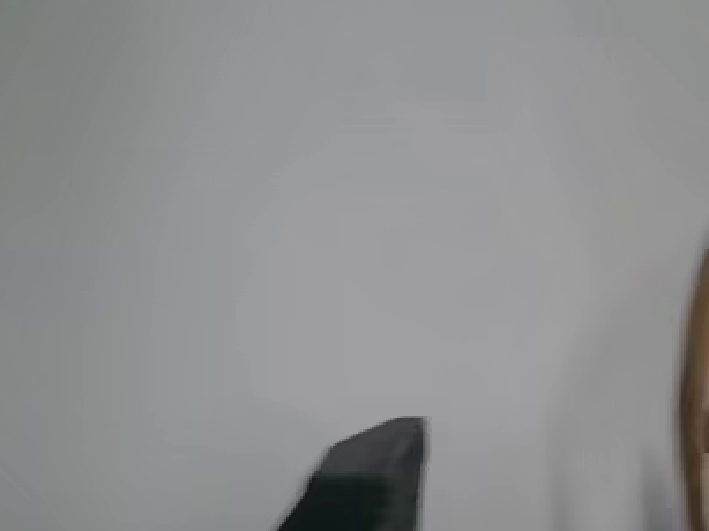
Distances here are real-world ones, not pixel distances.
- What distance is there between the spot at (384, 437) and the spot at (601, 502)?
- 1.8 inches.
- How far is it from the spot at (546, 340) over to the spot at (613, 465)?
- 0.8 inches.
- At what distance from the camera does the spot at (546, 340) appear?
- 5.2 inches.
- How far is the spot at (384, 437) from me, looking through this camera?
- 3.5 inches.
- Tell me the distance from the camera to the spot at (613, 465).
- 4.8 inches.
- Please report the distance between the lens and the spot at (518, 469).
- 4.7 inches.
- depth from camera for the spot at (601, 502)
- 4.7 inches.
